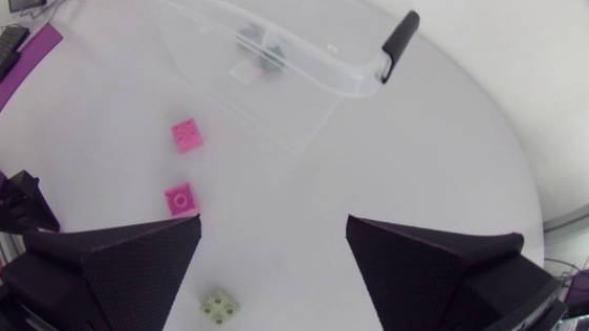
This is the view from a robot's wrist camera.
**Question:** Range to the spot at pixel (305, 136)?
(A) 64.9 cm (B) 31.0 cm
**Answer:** B

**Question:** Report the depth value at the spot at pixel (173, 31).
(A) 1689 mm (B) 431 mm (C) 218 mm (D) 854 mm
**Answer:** C

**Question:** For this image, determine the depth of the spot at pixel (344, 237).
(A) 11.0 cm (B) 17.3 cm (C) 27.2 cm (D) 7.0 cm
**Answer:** C

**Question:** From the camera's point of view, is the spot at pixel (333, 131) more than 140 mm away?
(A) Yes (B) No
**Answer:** A

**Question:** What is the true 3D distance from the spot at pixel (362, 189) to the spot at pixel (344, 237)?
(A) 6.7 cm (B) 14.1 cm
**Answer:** A

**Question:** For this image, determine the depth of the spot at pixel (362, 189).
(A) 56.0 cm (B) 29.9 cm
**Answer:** B

